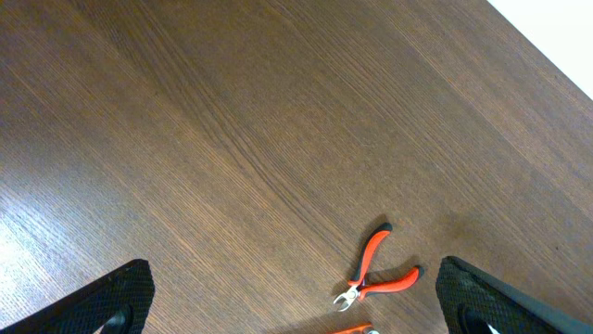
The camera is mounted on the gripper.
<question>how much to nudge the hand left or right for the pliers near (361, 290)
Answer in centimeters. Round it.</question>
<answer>right: 7 centimeters</answer>
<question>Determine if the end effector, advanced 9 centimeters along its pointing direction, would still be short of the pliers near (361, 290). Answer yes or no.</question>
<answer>yes</answer>
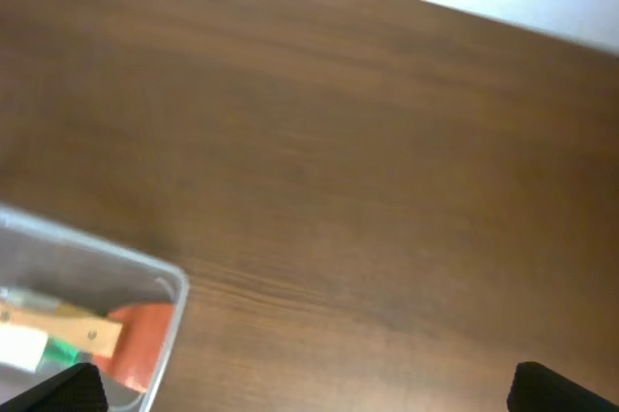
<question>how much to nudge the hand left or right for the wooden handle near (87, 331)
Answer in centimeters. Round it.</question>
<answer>left: 21 centimeters</answer>
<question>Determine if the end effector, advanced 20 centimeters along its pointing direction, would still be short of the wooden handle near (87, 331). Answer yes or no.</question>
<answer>yes</answer>
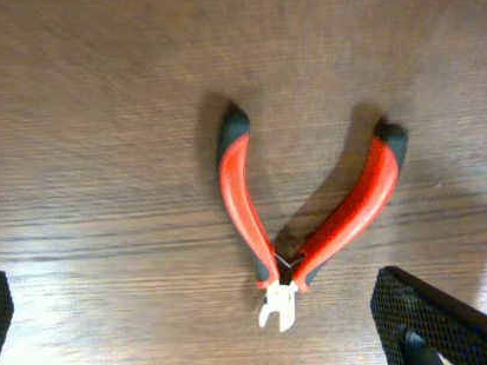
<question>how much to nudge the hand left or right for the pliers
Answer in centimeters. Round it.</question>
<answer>right: 7 centimeters</answer>
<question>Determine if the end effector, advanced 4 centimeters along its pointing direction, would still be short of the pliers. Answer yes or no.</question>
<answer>yes</answer>
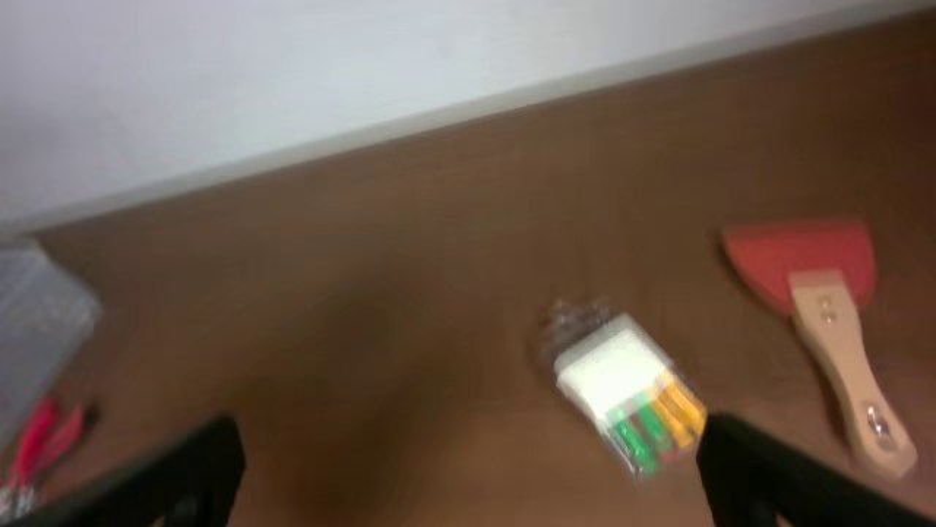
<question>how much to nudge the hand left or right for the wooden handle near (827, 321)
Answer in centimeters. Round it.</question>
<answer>right: 25 centimeters</answer>
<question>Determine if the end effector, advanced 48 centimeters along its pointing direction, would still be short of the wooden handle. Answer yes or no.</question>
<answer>no</answer>
